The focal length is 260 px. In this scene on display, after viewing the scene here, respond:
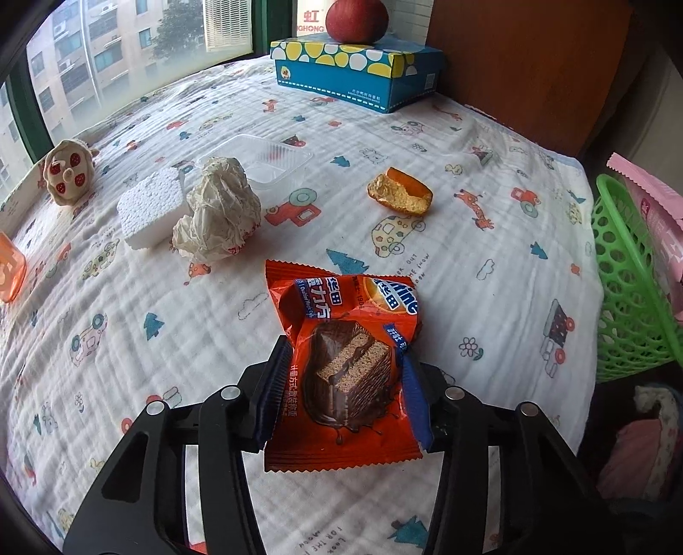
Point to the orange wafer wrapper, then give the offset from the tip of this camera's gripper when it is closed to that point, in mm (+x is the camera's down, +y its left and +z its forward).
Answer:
[341, 363], offset (0, 1, -28)

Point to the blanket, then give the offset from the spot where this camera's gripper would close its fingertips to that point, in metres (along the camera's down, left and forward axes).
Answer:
(491, 239), offset (-0.063, -0.112, 0.047)

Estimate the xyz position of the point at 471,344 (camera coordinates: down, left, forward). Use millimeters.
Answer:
(39, -73, 134)

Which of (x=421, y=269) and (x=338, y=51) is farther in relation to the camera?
(x=338, y=51)

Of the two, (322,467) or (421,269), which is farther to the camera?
(421,269)

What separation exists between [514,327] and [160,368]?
0.214 m

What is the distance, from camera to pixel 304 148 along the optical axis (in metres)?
0.231

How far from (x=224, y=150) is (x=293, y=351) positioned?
22.4 centimetres

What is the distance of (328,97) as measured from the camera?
30.7 cm

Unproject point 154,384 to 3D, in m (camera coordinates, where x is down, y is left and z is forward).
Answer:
(0.062, 0.108, 0.112)

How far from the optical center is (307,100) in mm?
299

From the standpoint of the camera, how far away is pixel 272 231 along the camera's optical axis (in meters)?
0.174

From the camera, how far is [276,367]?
9.0 cm

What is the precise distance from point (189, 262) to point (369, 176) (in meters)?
0.155

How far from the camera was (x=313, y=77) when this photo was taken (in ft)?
0.976

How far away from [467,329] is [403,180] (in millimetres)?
111

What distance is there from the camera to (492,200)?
202 mm

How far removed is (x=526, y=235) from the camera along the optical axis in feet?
0.592

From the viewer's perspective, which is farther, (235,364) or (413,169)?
(413,169)
